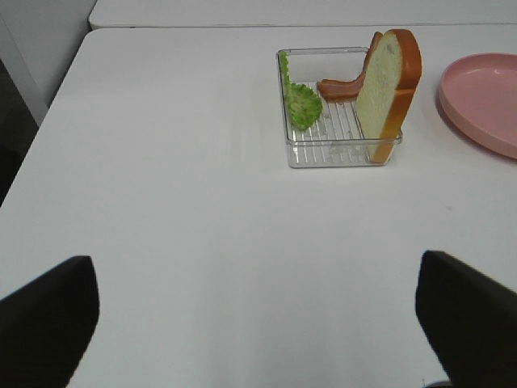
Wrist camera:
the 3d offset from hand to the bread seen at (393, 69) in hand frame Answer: I'd say 14.9 cm to the right, 2.8 cm up and 33.1 cm forward.
